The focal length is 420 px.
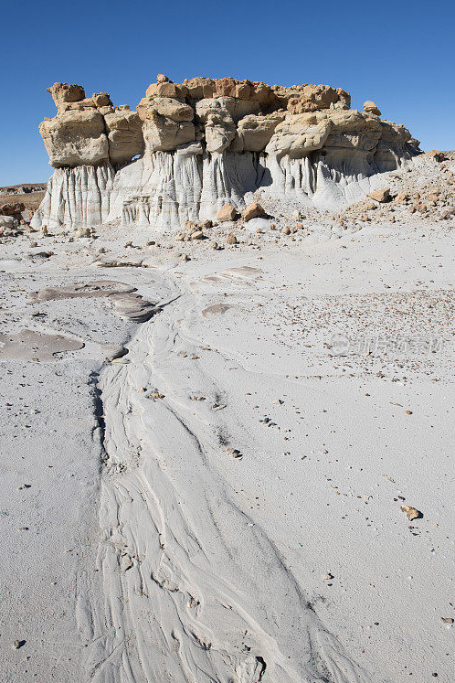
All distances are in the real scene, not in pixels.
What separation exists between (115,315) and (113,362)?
10.5ft

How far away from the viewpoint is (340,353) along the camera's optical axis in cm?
813

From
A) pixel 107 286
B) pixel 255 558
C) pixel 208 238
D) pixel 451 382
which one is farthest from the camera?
pixel 208 238

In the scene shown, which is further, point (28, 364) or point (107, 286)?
point (107, 286)

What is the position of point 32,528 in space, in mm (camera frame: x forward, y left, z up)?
(3980, 1850, -1769)

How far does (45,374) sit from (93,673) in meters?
5.19

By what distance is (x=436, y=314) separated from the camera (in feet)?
32.0

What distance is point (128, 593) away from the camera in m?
3.43

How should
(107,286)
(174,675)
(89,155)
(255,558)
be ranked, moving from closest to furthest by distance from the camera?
(174,675) → (255,558) → (107,286) → (89,155)

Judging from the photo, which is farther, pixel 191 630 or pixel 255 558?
pixel 255 558

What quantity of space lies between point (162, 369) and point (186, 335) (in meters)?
2.11

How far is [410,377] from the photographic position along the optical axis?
6991 millimetres

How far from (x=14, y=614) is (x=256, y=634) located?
1.84m

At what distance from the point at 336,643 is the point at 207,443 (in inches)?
110

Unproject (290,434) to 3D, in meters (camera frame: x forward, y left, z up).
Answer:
(5.54, -0.83, -1.24)

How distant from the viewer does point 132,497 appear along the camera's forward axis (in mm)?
4519

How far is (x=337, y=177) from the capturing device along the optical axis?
2126cm

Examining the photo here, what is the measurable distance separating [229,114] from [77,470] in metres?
20.4

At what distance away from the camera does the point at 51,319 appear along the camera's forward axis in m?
10.1

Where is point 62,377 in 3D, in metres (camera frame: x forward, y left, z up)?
(7.20, 2.82, -0.61)

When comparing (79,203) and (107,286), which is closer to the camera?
(107,286)

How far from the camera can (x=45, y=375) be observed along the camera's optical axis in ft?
23.5

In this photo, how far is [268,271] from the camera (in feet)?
48.8
